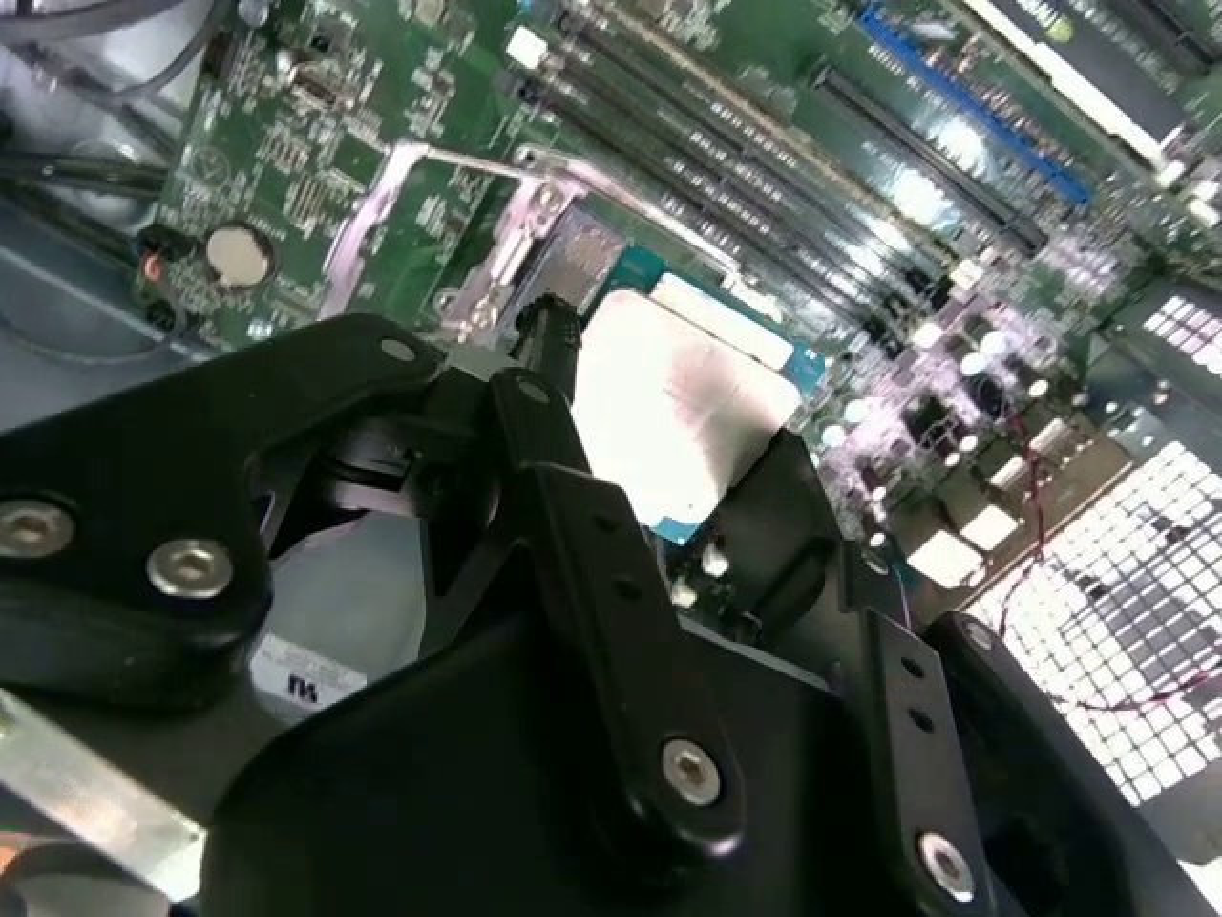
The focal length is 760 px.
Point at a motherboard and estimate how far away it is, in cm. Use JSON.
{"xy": [930, 190], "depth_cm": 23.2}
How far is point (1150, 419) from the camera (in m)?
0.241
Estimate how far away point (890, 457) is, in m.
0.285
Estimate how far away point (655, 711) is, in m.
0.067
